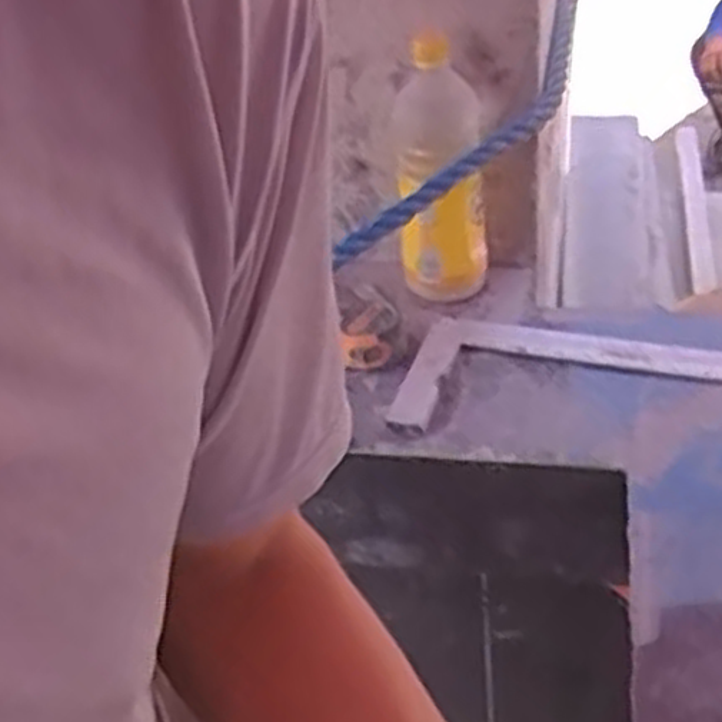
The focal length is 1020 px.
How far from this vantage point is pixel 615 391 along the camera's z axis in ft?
3.049

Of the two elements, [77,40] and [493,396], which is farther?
[493,396]

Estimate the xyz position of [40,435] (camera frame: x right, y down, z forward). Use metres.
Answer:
(-0.065, 0.015, 0.206)

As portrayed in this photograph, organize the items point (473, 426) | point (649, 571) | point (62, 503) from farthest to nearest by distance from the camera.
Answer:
point (473, 426) > point (649, 571) > point (62, 503)

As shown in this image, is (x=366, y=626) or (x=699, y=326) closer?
(x=366, y=626)

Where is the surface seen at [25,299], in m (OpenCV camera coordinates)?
(-0.065, -0.012, 0.198)

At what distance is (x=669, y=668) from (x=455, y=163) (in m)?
0.500

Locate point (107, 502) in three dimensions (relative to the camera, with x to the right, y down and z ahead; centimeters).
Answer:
(-5.6, 3.2, 22.7)

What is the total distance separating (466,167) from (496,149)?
0.032m

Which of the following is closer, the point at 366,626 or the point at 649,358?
the point at 366,626

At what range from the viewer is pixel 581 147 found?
2338mm

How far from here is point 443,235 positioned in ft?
3.338

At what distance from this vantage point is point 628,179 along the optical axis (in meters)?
2.190

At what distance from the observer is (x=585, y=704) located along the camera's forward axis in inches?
41.55

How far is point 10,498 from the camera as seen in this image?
0.675 ft

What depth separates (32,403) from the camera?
202mm

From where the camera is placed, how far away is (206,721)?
39.6 cm

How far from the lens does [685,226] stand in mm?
1966

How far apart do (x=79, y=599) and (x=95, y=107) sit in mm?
108

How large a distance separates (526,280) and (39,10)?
93.7cm

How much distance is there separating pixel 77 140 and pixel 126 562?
0.099 metres

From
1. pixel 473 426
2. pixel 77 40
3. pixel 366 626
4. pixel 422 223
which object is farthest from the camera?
pixel 422 223

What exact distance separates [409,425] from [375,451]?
38 millimetres
